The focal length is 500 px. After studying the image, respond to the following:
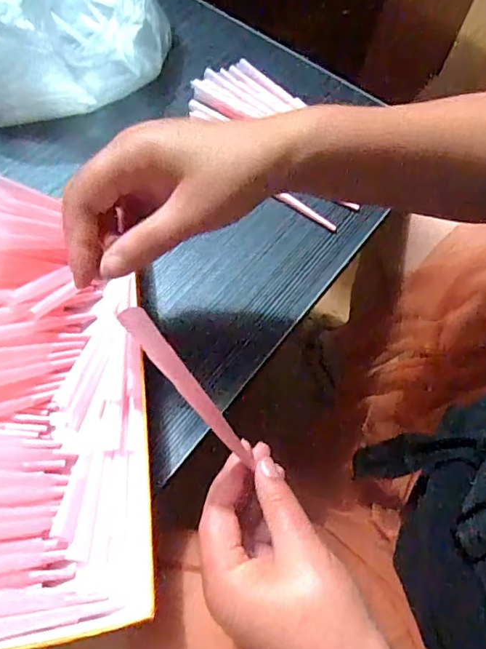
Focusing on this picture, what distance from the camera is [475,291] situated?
0.482 metres

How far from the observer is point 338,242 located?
44.6cm

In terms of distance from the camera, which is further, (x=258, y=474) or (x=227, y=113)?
(x=227, y=113)

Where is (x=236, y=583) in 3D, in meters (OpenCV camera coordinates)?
(-0.004, 0.138, 0.265)

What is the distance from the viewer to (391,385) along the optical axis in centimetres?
54.5

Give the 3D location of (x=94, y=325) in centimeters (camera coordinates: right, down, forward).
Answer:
(-11.7, 0.1, 39.0)

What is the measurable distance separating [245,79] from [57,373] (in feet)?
1.203

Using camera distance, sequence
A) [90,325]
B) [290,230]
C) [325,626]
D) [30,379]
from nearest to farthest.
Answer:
1. [325,626]
2. [30,379]
3. [90,325]
4. [290,230]

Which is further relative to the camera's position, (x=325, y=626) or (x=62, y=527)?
(x=62, y=527)

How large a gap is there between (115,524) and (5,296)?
0.178 meters

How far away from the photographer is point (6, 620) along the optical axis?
0.935 feet

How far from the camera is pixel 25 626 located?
286 millimetres

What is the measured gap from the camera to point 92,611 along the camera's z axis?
30.0 centimetres

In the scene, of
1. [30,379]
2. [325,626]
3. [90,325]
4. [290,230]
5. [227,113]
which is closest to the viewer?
[325,626]

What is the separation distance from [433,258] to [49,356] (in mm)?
380

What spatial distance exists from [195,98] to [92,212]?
289 millimetres

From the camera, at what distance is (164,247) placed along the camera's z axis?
0.274 metres

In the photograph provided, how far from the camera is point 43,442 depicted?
335 millimetres

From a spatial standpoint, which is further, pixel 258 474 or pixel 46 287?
pixel 46 287

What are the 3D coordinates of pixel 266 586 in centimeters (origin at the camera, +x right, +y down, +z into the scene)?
(1.2, 13.7, 25.9)

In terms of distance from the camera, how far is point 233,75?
0.526m

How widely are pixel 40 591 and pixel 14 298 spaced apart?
19.4cm

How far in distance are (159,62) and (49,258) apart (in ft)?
0.843
